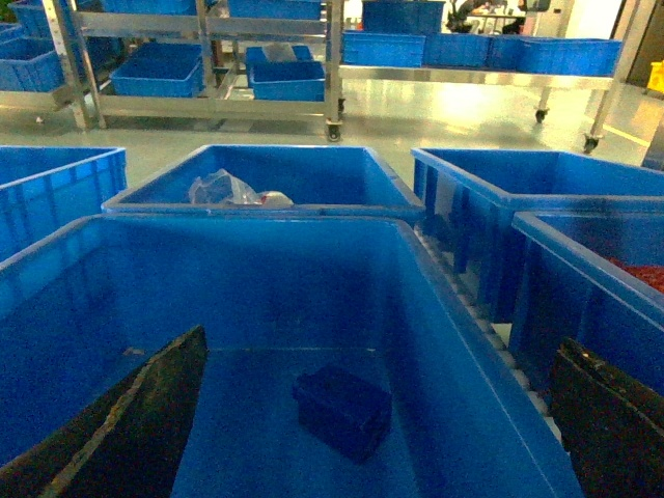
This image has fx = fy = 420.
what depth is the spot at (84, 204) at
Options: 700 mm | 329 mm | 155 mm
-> 700 mm
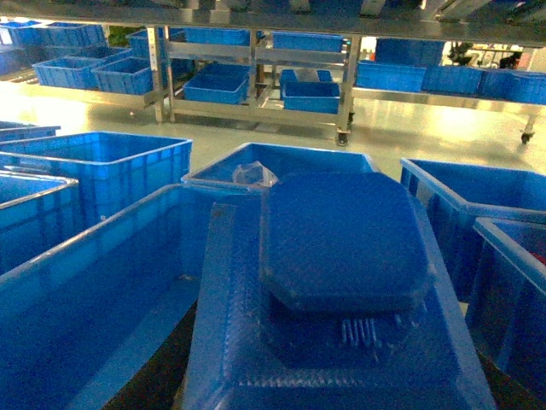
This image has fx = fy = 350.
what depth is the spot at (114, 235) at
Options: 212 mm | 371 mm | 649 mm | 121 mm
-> 371 mm
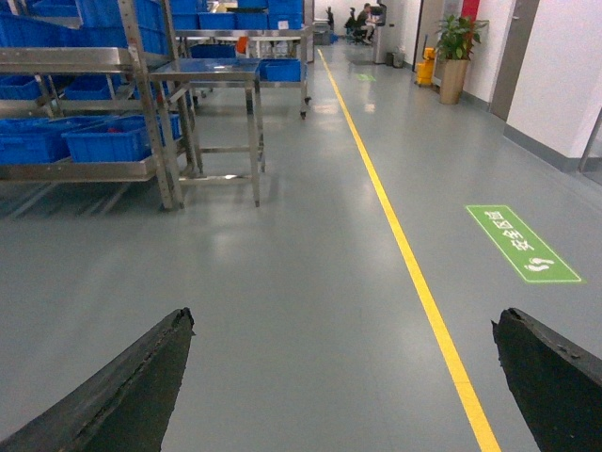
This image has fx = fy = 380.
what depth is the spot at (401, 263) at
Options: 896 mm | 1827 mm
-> 1827 mm
